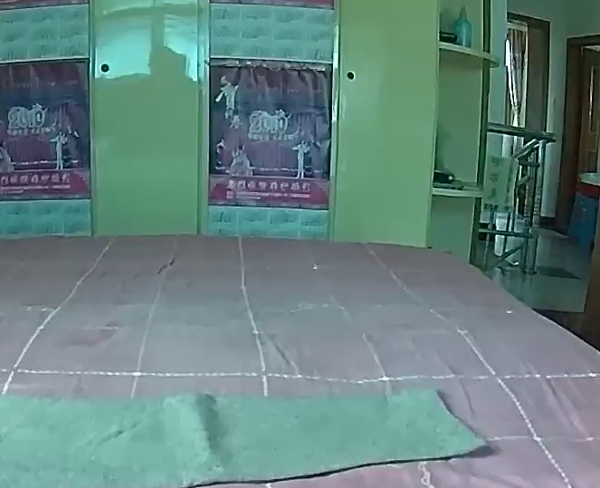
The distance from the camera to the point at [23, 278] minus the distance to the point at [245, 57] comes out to -91 cm.
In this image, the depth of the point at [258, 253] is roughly 147 cm.
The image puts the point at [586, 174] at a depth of 544 cm.
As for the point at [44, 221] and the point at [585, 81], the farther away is the point at [585, 81].
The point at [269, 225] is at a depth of 222 cm.
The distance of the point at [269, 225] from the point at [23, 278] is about 111 cm.
